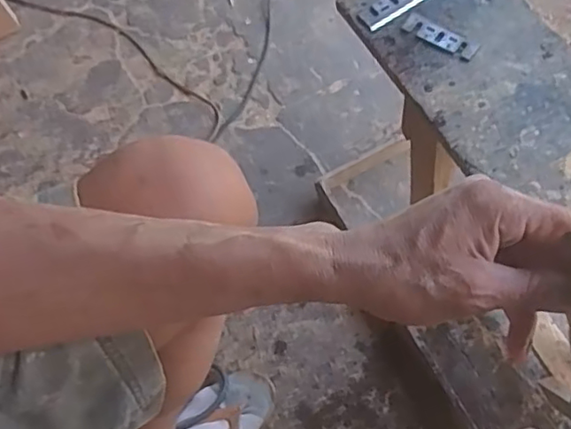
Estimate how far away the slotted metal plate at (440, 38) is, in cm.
61.8
